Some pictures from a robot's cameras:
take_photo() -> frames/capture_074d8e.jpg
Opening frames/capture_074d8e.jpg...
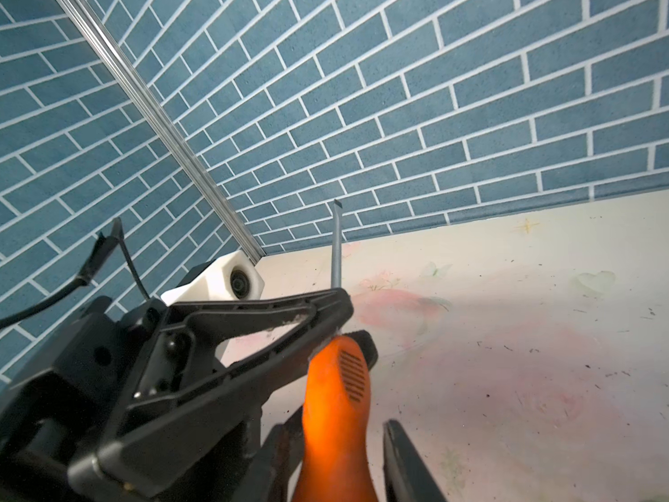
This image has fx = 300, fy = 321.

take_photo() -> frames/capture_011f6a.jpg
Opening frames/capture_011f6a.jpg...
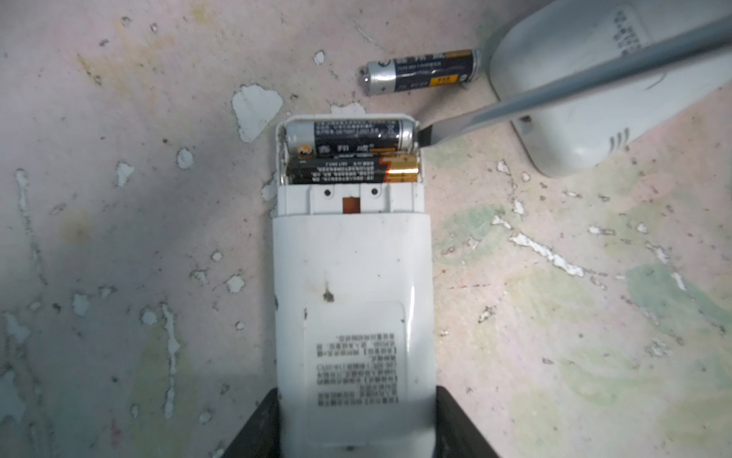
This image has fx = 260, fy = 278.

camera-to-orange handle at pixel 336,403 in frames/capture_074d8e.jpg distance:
8 cm.
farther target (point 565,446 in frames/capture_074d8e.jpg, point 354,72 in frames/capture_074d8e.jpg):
Point 354,72 in frames/capture_074d8e.jpg.
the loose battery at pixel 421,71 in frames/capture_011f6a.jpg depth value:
9 cm.
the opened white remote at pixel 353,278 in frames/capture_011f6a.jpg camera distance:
8 cm.
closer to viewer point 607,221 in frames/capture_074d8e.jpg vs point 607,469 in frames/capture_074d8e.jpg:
Point 607,469 in frames/capture_074d8e.jpg.
